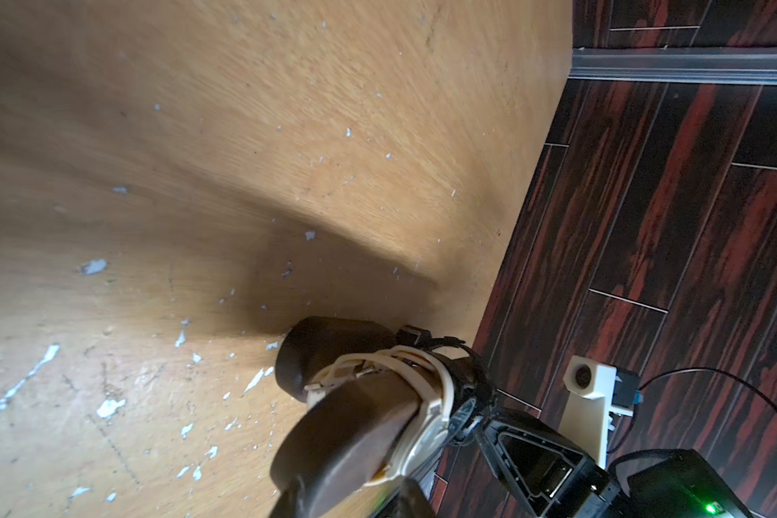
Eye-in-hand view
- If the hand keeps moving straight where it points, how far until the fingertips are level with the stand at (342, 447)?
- 0.9 inches
